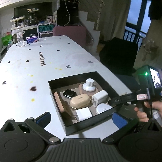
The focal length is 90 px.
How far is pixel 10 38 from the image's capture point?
1497mm

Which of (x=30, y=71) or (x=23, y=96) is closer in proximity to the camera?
(x=23, y=96)

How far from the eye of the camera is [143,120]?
175 mm

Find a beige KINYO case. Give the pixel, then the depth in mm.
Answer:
(80,101), 281 mm

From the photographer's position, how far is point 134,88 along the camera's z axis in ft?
3.03

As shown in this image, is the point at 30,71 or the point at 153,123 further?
the point at 30,71

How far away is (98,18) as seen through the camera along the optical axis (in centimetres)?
192.6

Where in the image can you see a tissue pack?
(32, 40)

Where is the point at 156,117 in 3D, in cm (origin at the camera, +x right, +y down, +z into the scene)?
(17.3, 7.8, 14.6)

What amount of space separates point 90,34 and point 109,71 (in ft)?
6.50

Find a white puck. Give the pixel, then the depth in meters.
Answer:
(102, 108), 0.292 meters

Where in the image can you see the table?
(23,70)

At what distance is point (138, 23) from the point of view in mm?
1837

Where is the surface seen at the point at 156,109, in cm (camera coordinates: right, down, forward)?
(17.0, 5.8, 15.1)

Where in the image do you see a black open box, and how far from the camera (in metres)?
(60, 114), 0.227 metres

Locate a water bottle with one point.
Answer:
(20, 38)

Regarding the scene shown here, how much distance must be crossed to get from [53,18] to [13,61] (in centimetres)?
179.2

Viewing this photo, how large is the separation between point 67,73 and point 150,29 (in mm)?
2256

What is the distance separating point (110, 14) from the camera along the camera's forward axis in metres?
2.22

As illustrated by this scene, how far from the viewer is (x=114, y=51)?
0.99m

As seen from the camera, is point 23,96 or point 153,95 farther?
point 23,96

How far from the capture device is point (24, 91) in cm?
33.6

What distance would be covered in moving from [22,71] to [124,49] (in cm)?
106.2
